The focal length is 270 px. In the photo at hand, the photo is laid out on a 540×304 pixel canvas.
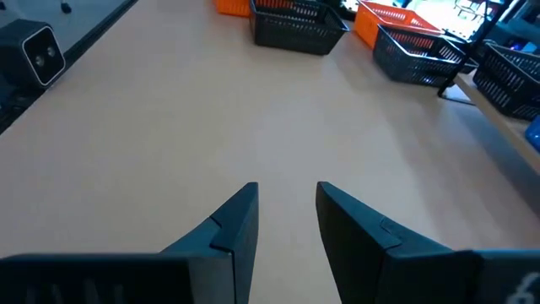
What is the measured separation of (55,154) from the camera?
21.7 centimetres

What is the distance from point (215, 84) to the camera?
33.7 cm

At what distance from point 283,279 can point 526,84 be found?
38.9 centimetres

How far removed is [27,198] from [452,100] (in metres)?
0.564

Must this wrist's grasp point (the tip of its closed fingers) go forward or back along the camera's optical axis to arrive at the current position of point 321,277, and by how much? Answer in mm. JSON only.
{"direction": "forward", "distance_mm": 89}

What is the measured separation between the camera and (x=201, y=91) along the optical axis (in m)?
0.319

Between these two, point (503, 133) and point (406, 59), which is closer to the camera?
point (503, 133)

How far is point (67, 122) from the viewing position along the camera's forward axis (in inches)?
9.57

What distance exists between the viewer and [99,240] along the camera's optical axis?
18.0 centimetres

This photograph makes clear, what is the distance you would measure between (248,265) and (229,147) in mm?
192

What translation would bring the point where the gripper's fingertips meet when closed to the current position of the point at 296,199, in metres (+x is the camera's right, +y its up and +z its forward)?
(0.014, -0.023, 0.133)

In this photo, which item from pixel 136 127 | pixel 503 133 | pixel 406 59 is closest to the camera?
pixel 136 127

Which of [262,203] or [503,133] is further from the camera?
[503,133]

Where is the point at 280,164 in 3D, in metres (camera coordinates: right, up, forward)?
(0.011, -0.011, 0.267)

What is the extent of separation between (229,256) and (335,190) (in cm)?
5.4

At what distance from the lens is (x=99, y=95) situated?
275 millimetres

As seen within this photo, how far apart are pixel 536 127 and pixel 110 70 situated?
1.645ft

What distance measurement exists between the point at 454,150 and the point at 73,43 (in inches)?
19.52

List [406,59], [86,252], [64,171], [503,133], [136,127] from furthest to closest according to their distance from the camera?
1. [406,59]
2. [503,133]
3. [136,127]
4. [64,171]
5. [86,252]

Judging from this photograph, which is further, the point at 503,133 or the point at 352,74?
the point at 352,74

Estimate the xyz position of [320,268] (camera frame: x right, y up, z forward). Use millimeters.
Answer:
(38, -85, 202)

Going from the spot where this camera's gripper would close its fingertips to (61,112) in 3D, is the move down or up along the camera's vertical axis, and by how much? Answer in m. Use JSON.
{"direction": "up", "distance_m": 0.055}

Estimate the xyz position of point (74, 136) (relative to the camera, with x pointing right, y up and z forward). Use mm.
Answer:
(-167, 14, 234)

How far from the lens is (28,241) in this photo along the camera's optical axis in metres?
0.170

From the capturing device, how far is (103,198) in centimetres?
20.1

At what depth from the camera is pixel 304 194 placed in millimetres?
248

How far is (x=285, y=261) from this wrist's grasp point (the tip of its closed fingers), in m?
0.109
